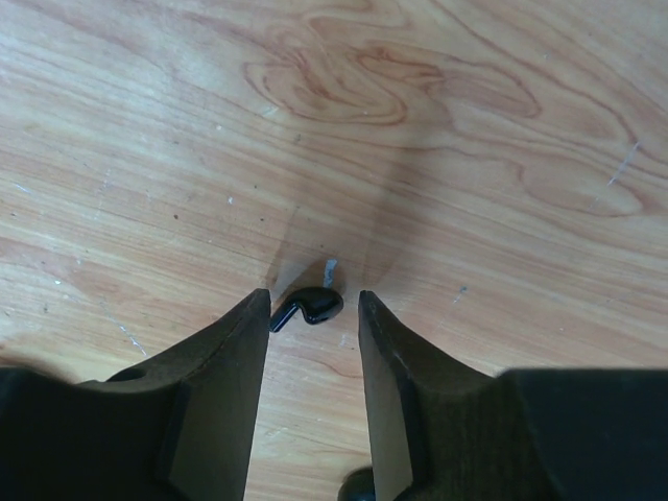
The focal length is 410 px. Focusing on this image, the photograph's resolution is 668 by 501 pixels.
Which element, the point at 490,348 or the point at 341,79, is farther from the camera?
the point at 490,348

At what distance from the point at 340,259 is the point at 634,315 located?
119mm

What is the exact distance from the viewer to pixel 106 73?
11.1cm

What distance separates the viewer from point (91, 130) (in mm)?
120

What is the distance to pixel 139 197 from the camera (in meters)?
0.133

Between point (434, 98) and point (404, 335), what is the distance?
6.5cm

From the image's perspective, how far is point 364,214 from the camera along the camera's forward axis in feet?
0.442

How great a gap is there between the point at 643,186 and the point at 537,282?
0.149ft

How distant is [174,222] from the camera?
13.9 cm

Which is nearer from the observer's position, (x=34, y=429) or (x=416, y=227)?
(x=34, y=429)

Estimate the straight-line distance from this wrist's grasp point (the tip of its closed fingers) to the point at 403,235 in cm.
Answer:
4.0

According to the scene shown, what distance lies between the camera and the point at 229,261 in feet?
0.484

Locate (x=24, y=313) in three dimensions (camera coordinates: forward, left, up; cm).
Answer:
(16.6, 12.7, -2.7)

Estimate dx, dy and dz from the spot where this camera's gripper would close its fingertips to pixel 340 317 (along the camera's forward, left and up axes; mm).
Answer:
(14, -10, -8)

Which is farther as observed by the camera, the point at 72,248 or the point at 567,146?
the point at 72,248

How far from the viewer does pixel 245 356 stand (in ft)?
0.351

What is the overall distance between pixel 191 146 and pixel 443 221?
8.4cm

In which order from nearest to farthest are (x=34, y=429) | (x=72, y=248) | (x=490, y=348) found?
(x=34, y=429), (x=72, y=248), (x=490, y=348)

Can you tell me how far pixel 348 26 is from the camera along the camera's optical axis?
103 mm

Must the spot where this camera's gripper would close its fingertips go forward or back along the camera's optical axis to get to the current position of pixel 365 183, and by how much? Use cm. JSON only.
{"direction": "back", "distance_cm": 2.1}

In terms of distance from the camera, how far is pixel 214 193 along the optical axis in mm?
132

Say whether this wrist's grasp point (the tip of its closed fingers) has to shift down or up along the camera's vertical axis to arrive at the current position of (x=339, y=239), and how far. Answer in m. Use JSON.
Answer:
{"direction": "up", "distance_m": 0.022}

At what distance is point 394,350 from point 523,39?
8.5cm

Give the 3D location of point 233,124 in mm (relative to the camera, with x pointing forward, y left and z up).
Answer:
(118, 29, 36)

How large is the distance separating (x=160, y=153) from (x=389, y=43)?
75 millimetres

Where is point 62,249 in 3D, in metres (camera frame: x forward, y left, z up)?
(0.146, 0.098, -0.001)

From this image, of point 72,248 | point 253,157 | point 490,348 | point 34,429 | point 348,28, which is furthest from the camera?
point 490,348
